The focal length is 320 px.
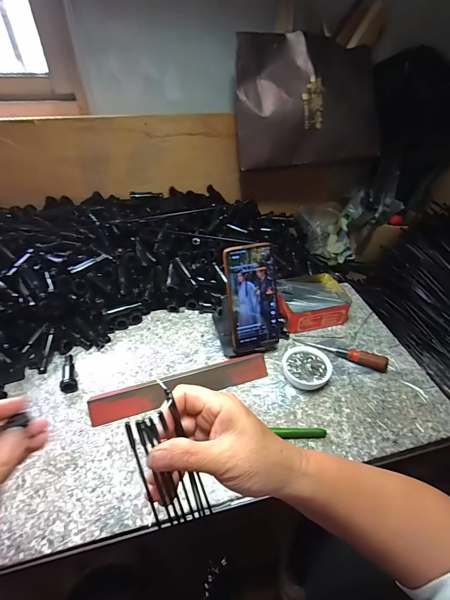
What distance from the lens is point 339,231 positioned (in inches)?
33.20

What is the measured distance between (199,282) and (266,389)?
0.241 metres

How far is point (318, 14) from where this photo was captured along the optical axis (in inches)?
25.02

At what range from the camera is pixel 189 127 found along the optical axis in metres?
0.685

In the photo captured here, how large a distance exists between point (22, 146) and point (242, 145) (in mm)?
424

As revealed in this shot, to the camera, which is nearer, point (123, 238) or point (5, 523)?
point (5, 523)

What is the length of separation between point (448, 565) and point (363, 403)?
22.7 cm

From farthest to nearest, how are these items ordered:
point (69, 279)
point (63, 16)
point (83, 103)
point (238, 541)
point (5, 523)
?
point (238, 541), point (83, 103), point (63, 16), point (69, 279), point (5, 523)

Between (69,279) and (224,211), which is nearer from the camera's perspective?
(69,279)

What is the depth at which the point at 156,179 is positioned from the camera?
2.369 ft

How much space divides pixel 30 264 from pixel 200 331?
0.998 feet

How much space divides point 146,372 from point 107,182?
16.74 inches

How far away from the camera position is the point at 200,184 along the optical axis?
2.465ft

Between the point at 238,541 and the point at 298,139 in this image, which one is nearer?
the point at 298,139

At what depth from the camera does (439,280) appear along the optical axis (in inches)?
24.19

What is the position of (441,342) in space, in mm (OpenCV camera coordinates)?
(384, 75, 559)

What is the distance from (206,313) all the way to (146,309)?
0.114m

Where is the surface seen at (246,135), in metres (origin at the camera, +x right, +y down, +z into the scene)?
(0.043, -0.317, 0.644)

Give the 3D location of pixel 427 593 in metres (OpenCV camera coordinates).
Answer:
(0.175, 0.253, 0.264)

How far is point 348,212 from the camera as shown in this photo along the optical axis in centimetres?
79.5

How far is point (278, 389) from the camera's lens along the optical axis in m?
0.490

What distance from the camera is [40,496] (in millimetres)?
377

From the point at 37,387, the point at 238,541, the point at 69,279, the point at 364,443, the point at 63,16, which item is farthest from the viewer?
the point at 238,541
